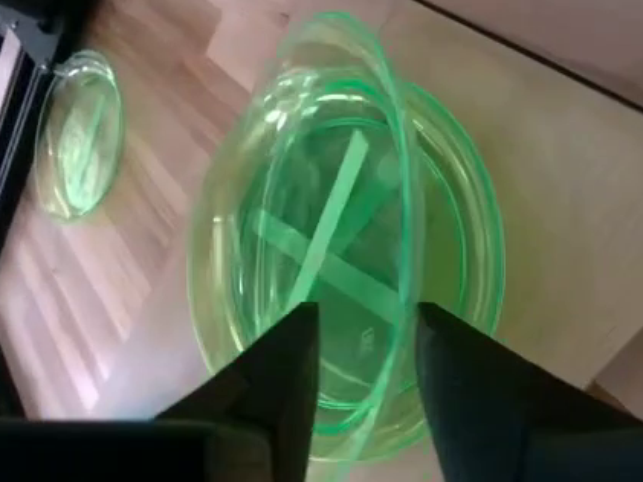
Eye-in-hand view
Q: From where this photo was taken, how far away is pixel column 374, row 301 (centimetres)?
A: 19.6 centimetres
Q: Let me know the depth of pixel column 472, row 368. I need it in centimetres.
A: 7.3 centimetres
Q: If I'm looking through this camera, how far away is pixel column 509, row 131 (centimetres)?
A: 17.1 centimetres
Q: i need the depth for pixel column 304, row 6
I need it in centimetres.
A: 23.8 centimetres
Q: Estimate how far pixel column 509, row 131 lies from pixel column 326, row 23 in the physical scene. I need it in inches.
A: 4.1 inches
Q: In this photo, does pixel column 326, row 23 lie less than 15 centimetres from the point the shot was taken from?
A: nope
